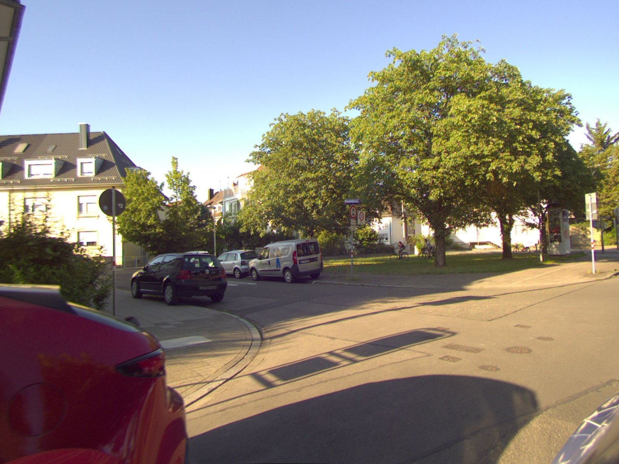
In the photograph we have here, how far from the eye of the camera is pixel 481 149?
671 inches

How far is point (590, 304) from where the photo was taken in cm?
836

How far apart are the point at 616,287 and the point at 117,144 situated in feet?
140

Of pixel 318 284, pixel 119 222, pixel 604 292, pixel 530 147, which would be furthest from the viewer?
pixel 119 222

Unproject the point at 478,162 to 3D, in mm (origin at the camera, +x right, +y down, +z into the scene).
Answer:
(7276, -2906, 17043)

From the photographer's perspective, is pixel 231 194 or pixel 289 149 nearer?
pixel 289 149

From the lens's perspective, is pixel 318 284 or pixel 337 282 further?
pixel 337 282

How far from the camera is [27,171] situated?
34.1 metres

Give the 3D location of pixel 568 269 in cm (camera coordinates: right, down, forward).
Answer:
(1110, 156, 1720)

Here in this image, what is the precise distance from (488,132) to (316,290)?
11.2m

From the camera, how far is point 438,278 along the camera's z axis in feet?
50.2

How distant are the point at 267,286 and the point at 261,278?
414 cm

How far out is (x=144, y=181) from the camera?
31.5 m

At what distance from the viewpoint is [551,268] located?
58.2ft

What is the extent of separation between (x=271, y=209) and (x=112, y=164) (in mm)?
20158

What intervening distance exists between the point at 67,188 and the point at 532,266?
36.1 m

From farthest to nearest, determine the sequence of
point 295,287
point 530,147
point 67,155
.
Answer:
point 67,155
point 530,147
point 295,287

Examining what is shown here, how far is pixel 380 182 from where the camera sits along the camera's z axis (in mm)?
20237

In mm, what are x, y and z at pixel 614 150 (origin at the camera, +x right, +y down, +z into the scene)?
(41302, -10610, 54604)

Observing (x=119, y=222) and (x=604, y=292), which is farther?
(x=119, y=222)

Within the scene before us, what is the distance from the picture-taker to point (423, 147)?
18732 mm

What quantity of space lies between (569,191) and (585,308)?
22.0 metres

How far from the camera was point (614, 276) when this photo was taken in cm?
1493
